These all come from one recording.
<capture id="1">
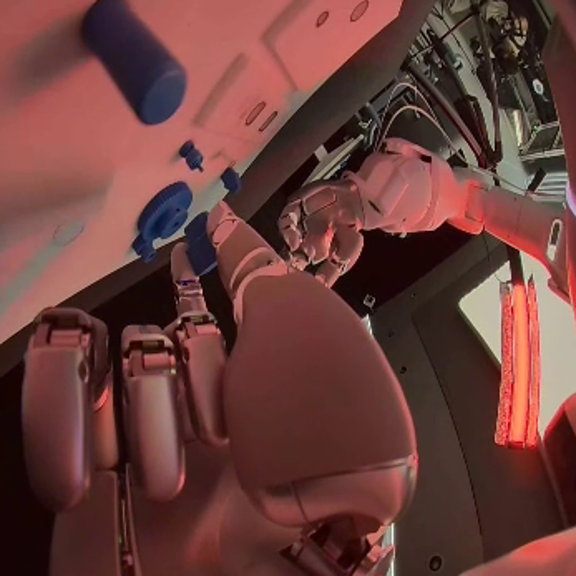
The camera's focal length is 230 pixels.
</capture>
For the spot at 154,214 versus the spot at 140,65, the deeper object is the spot at 154,214.
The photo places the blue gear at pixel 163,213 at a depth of 18 centimetres.
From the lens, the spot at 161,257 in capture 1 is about 33 centimetres away.
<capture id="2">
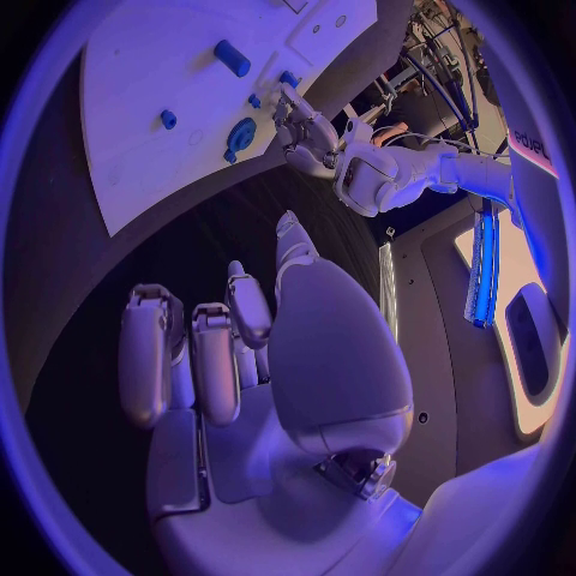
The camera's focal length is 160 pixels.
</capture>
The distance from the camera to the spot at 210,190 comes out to 33 centimetres.
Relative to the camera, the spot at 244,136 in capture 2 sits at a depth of 23 centimetres.
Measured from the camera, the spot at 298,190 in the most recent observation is 131 centimetres away.
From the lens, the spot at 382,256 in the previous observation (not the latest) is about 266 centimetres away.
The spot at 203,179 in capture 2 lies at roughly 28 centimetres from the camera.
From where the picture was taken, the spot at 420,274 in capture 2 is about 152 centimetres away.
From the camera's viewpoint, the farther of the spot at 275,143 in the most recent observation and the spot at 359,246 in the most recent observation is the spot at 359,246 in the most recent observation.
